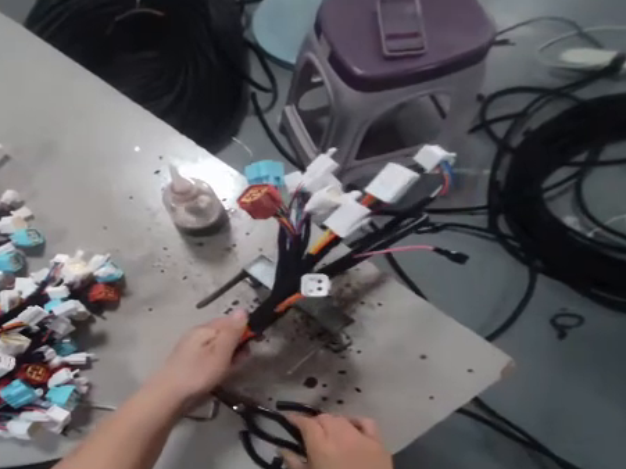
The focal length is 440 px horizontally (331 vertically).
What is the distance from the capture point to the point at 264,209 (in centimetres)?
35.3

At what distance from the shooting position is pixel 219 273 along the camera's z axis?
51.1cm

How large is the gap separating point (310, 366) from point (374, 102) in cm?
81.2

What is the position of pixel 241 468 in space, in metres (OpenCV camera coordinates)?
(-0.072, 0.331, 0.415)

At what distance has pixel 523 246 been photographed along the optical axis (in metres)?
1.363

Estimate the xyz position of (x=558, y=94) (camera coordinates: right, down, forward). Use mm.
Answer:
(645, -488, 1545)

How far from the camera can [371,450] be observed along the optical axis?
376mm

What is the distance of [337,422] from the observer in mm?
401

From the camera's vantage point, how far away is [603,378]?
1.269 meters

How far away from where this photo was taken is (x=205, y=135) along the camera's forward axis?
1320 mm

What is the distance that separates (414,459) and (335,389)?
95.9 centimetres

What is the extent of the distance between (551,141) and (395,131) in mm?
416

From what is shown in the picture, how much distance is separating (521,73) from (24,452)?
1724 mm

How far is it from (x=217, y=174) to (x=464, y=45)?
25.69 inches

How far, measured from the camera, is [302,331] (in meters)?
0.488

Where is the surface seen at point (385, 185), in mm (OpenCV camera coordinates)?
(39, -37, 297)

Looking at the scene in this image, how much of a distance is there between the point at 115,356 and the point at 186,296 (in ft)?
0.418

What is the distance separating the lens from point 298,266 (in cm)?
37.4
